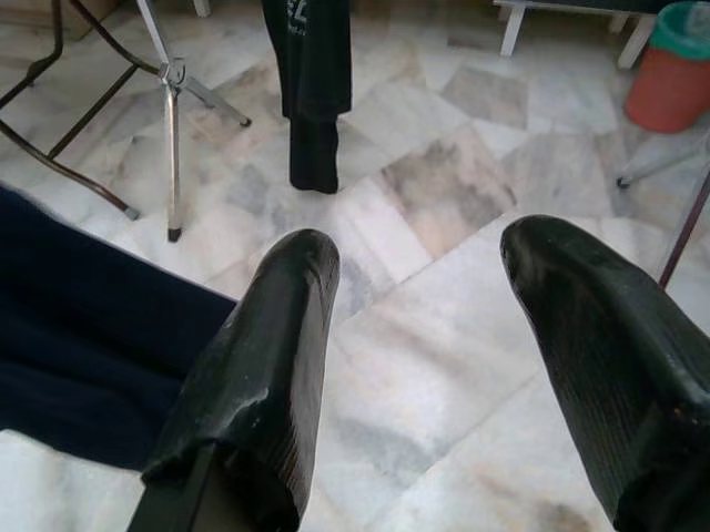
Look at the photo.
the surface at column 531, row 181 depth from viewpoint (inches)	45.5
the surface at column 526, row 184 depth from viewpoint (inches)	45.2
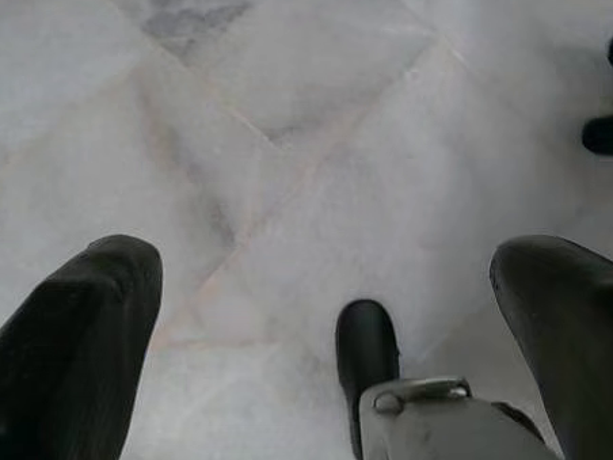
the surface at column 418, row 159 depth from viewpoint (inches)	26.6
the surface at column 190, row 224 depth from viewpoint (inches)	26.0
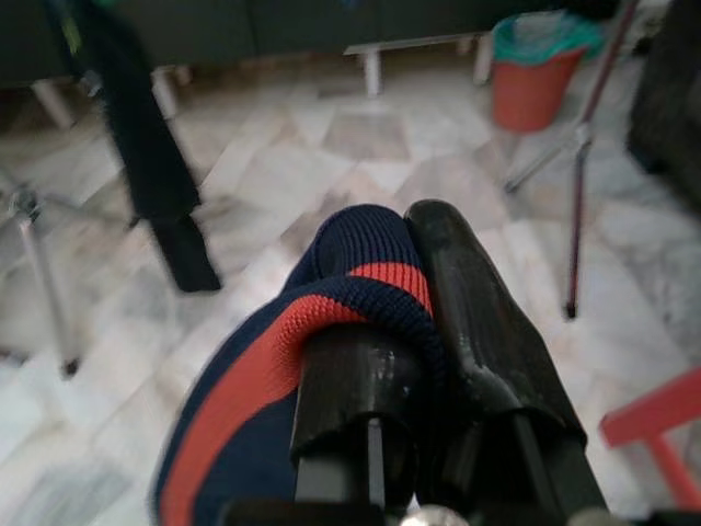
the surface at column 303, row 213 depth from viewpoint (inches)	46.9
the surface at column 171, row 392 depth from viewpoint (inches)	35.1
